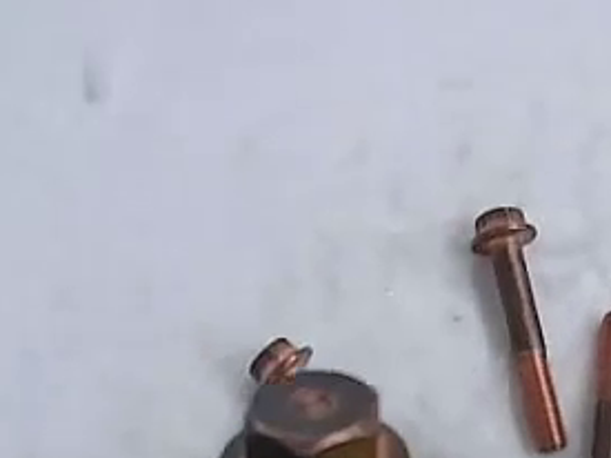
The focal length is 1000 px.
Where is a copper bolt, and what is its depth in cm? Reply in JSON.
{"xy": [503, 230], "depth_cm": 32.8}
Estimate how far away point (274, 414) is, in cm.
11.5
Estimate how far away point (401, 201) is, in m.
0.342
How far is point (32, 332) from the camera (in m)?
0.323
